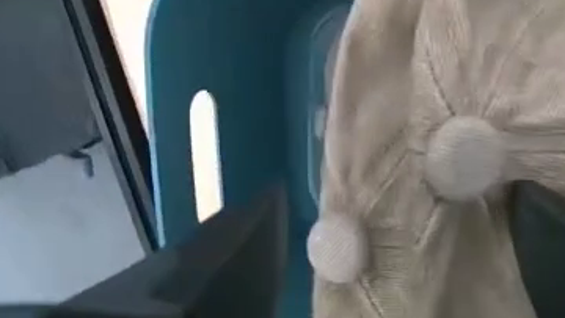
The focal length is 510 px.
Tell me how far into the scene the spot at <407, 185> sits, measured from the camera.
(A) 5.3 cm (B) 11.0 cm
(B)
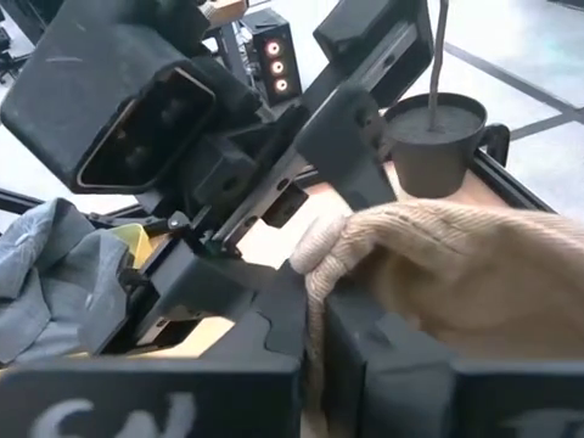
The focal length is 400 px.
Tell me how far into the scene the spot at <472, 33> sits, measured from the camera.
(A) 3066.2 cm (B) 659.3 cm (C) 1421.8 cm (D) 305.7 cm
(D)
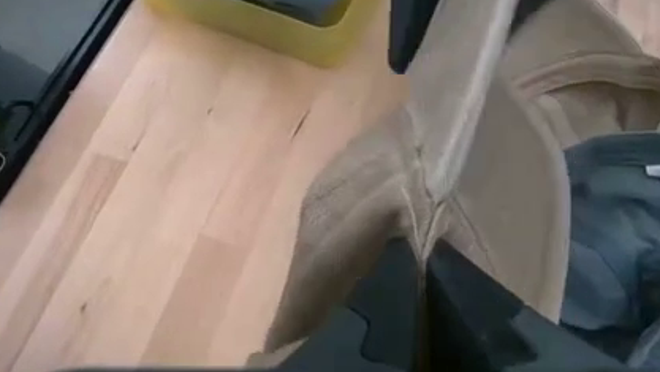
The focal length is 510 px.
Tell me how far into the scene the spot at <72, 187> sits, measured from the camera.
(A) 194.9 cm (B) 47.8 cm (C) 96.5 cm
(B)
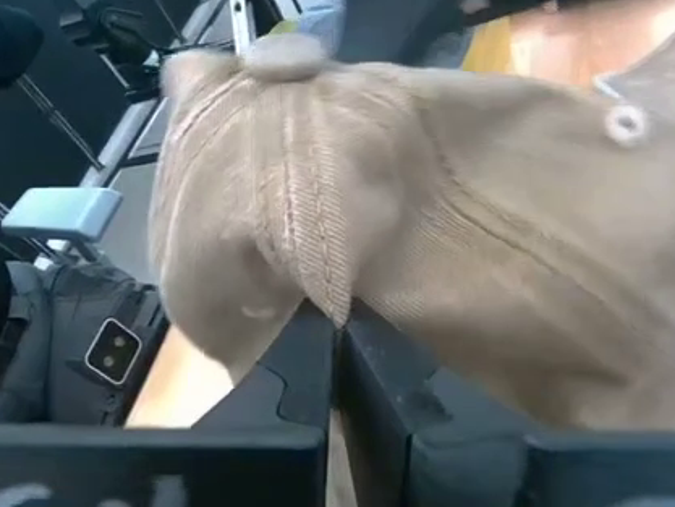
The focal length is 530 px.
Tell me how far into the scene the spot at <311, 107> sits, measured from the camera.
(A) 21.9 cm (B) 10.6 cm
(B)
